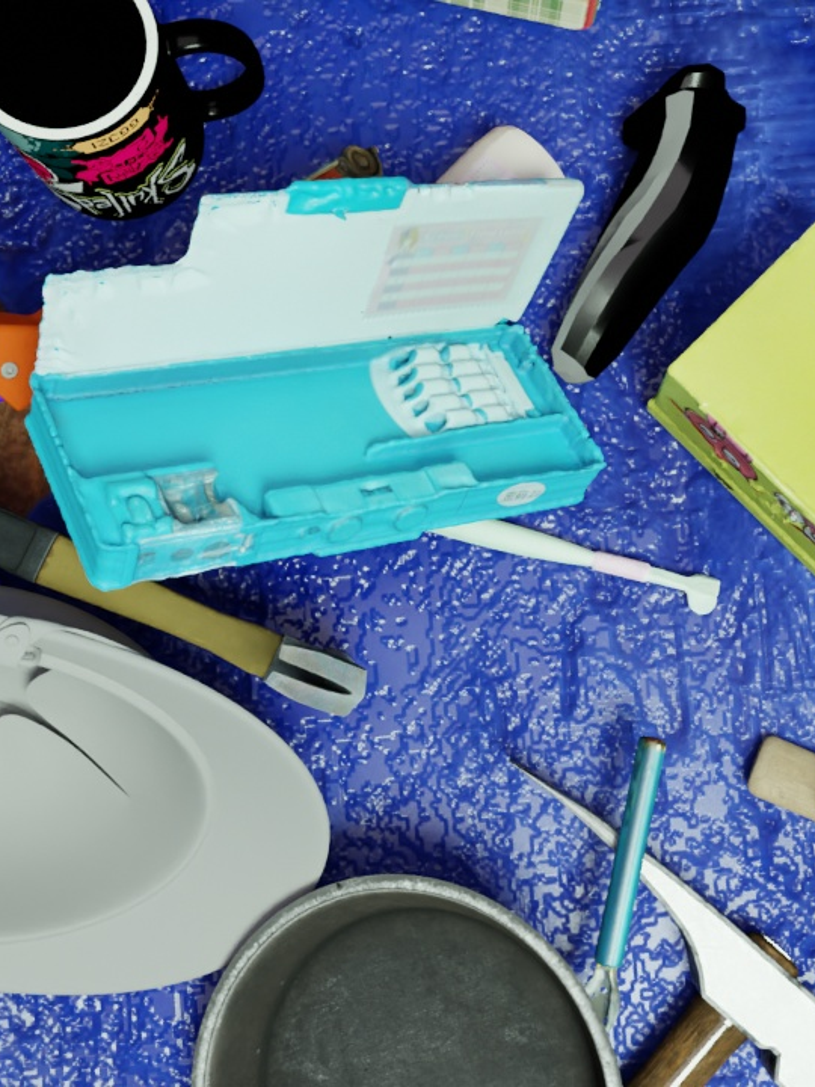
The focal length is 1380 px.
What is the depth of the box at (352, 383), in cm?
54.7
